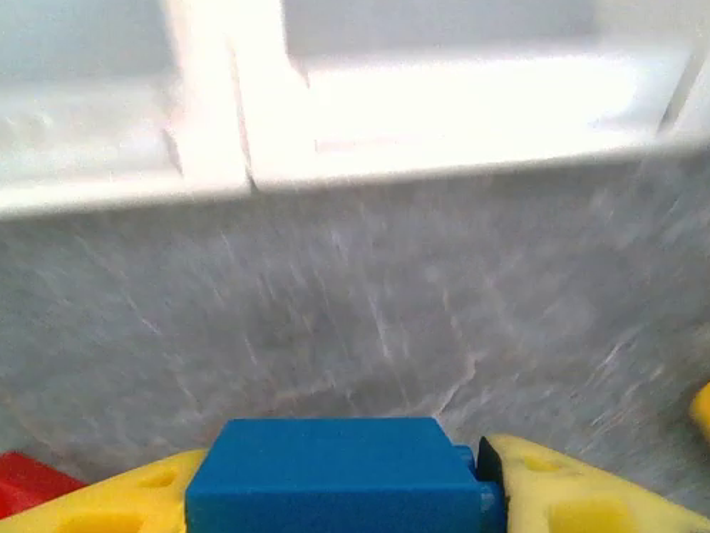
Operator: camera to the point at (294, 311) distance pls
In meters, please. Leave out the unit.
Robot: 0.160
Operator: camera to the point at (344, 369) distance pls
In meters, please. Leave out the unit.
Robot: 0.160
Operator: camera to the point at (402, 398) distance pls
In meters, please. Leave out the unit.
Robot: 0.161
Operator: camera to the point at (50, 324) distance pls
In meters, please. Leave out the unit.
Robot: 0.153
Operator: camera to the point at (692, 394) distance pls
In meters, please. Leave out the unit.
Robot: 0.169
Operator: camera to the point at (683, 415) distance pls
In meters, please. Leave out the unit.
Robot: 0.168
